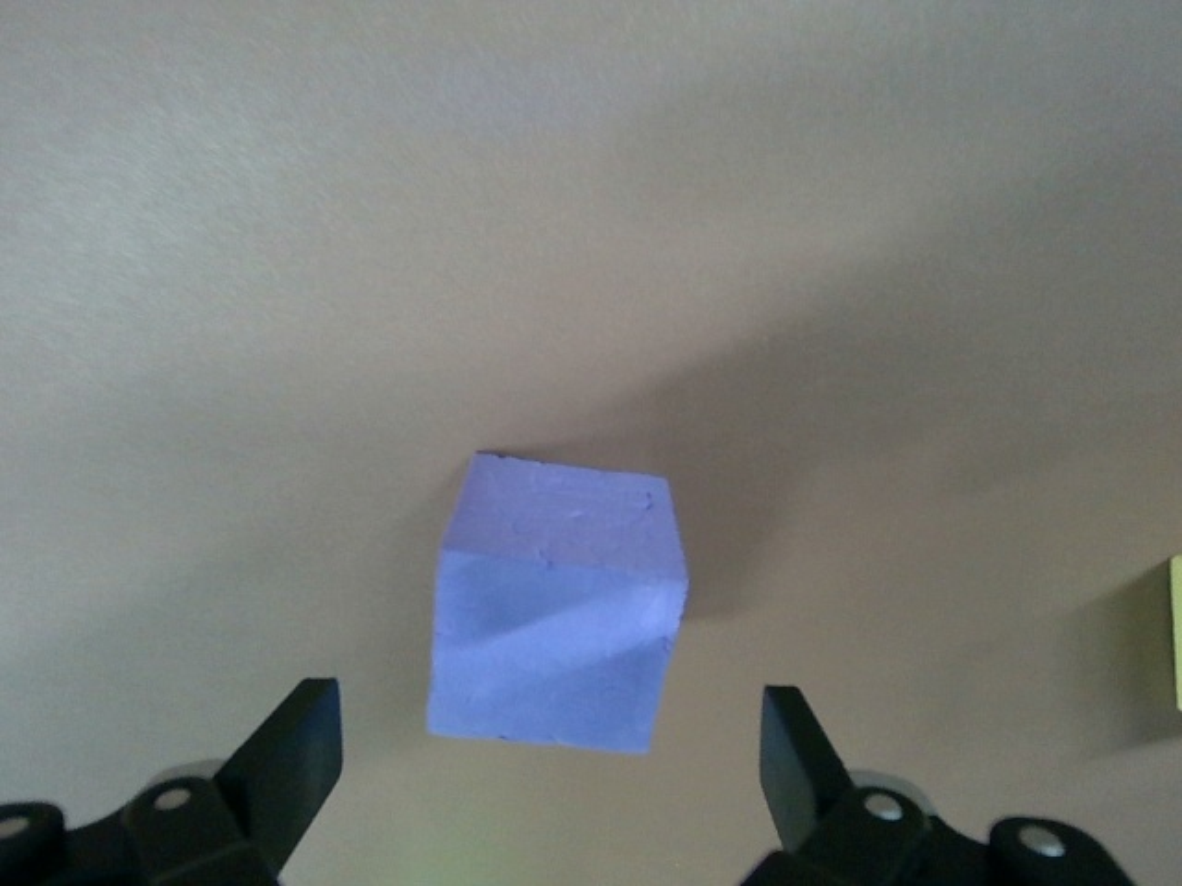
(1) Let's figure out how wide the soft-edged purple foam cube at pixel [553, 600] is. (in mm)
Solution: Looks like 62mm.
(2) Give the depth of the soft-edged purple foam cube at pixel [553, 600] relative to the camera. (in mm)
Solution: 177mm from the camera.
